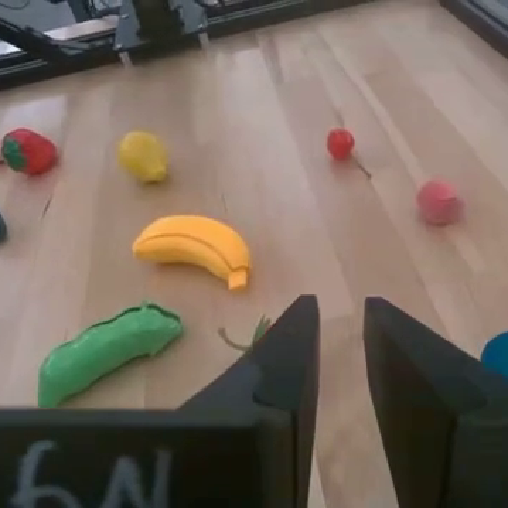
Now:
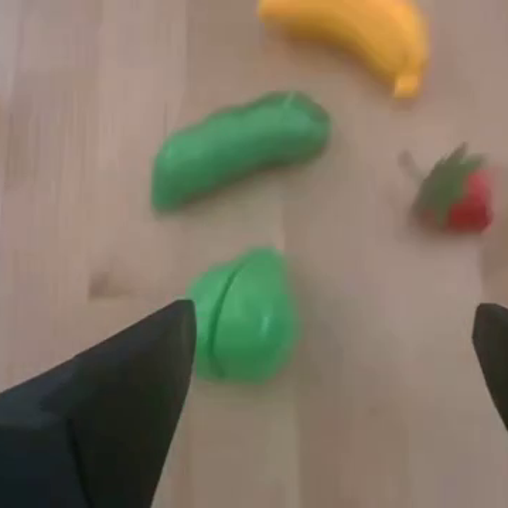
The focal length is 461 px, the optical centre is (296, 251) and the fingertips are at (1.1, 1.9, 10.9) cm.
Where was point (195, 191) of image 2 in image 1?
[73, 391]
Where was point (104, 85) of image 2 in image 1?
[24, 326]
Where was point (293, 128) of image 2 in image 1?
[149, 328]
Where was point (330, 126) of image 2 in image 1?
[180, 321]
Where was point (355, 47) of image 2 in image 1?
[198, 263]
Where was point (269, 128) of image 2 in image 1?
[129, 331]
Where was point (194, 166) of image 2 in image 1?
[66, 370]
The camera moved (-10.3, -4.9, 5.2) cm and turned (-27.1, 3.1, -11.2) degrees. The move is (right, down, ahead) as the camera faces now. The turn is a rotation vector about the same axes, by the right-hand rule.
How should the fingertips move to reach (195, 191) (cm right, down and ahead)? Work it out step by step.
In image 1: (73, 391)
Lens distortion: small
Without the rotation = (73, 391) rotated by (27.1, -3.1, 11.2) degrees = (41, 120)
Disparity in x = 41 − 195 = -154 px
Pixels from centre = 41 − 296 = -255 px
Depth = (focal length × move right − pixels from centre × move ahead) ÷ disparity = (461 × (-10.3) − (-255) × 5.2) ÷ (-154) = (-4748.3 − (-1326)) ÷ (-154) = -3422.3 ÷ (-154) = 22.2 cm
Right of the camera = (x − centre x) × depth ÷ focal length = (195 − 296) × 22.2 ÷ 461 = -4.9 cm
Down from the camera = (y − centre y) × depth ÷ focal length = (191 − 251) × 22.2 ÷ 461 = -2.9 cm
From the fingertips = (right, down, depth) − fingertips = (-4.9, -2.9, 22.2) − (1.1, 1.9, 10.9) = (-6.0, -4.8, 11.3) cm
Would closing now pinch that exact spot? no
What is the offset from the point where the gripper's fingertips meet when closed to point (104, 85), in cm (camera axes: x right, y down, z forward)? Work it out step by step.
In image 1: (24, 326)
Lens distortion: small
Without the rotation = (24, 326) rotated by (27.1, -3.1, 11.2) degrees = (-18, 38)
Disparity in x = -18 − 104 = -122 px
Pixels from centre = -18 − 296 = -314 px
Depth = (focal length × move right − pixels from centre × move ahead) ÷ disparity = (461 × (-10.3) − (-314) × 5.2) ÷ (-122) = (-4748.3 − (-1632.8)) ÷ (-122) = -3115.5 ÷ (-122) = 25.5 cm
Right of the camera ≈ -10.8 cm
Down from the camera ≈ -9.3 cm
From the fingertips = (right, down, depth) − fingertips = (-10.8, -9.3, 25.5) − (1.1, 1.9, 10.9) = (-11.9, -11.2, 14.6) cm
Would closing now pinch that exact spot? no
